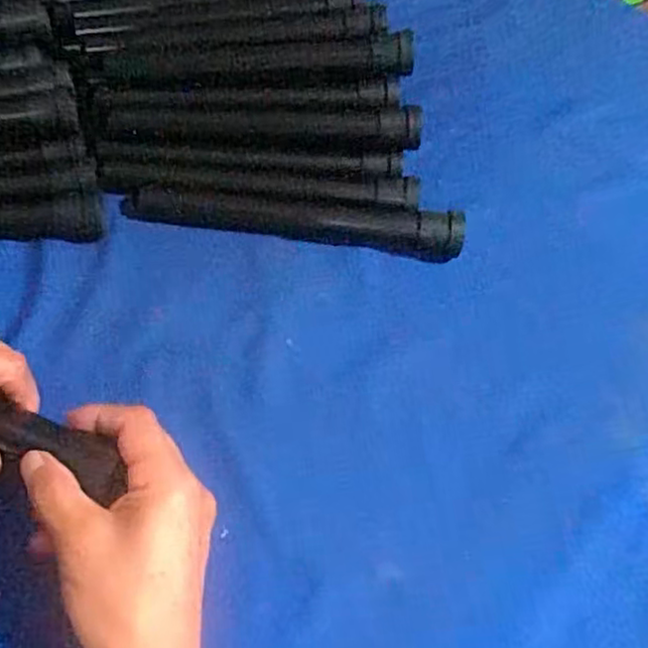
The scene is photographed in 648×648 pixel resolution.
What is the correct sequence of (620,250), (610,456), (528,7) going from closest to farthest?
(610,456) < (620,250) < (528,7)

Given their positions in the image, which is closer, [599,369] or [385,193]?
[599,369]

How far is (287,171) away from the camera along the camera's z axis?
0.538 m

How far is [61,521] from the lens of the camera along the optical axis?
31.5 centimetres

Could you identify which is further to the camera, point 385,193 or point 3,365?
point 385,193

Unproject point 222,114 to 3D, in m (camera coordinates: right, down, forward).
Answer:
(-0.082, -0.170, 0.539)

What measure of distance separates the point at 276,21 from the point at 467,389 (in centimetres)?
33.4

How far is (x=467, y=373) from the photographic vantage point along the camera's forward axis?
0.468 meters

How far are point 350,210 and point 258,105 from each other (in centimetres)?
11.5

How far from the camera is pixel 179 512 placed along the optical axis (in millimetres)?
316

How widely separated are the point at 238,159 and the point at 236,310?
13.3cm

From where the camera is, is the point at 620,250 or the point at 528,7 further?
the point at 528,7

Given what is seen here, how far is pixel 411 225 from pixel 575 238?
13.7cm

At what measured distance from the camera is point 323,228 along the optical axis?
521 mm

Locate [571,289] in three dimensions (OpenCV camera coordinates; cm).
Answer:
(18.2, -2.7, 51.9)

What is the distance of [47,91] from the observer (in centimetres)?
52.0

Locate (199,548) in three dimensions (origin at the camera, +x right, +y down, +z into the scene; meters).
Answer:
(-0.060, 0.107, 0.330)

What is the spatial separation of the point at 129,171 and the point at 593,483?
1.285ft

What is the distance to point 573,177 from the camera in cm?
58.7

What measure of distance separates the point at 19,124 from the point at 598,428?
0.468 meters

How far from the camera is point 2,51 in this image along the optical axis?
519 mm

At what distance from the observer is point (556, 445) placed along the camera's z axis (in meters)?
0.441

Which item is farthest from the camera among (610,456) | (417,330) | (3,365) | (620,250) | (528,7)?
(528,7)
